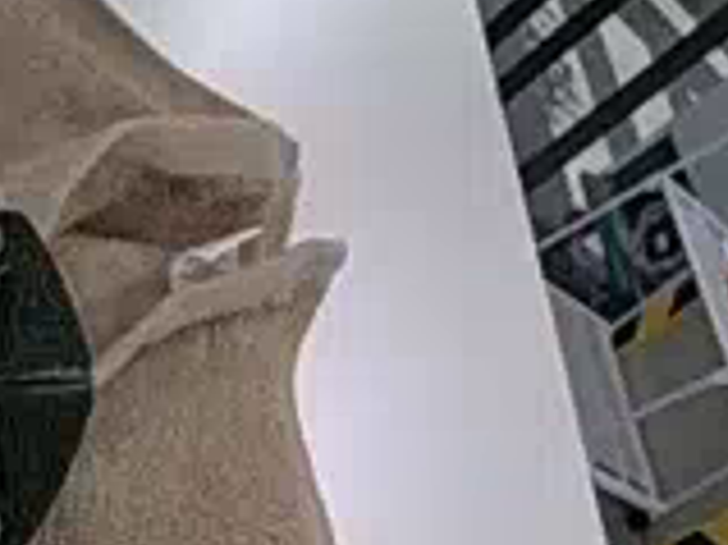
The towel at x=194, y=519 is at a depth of 0.25 meters.
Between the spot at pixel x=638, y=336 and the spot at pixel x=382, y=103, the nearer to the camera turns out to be the spot at pixel x=382, y=103.
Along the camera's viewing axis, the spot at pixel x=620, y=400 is 2.35 meters out.
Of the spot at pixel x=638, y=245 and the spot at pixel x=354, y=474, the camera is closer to the spot at pixel x=354, y=474.
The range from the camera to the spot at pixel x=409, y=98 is 0.57 meters.
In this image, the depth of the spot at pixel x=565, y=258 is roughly 2.72 meters.
